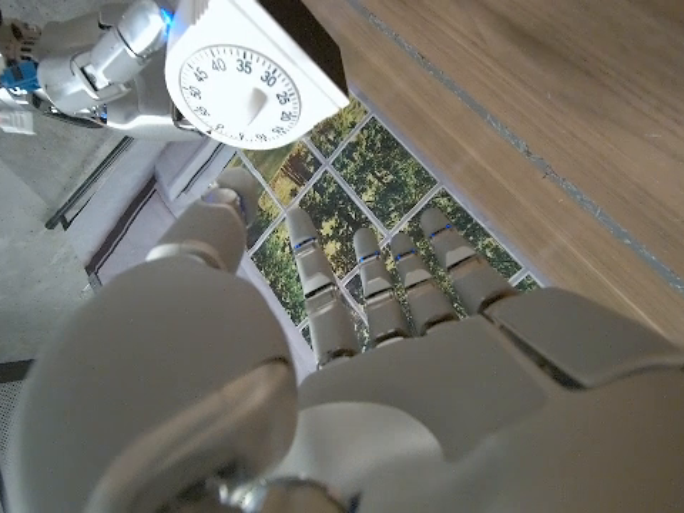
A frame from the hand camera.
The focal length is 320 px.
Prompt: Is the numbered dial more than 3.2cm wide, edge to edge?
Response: Yes

